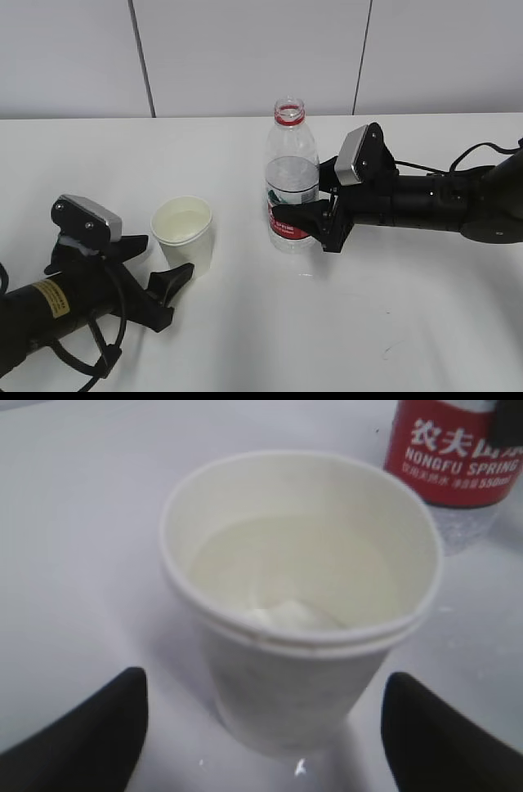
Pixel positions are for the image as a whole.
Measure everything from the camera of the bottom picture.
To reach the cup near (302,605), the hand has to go right.
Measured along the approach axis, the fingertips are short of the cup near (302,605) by 5.9 cm.
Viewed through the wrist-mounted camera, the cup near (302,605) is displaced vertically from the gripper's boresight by 0.1 cm up.
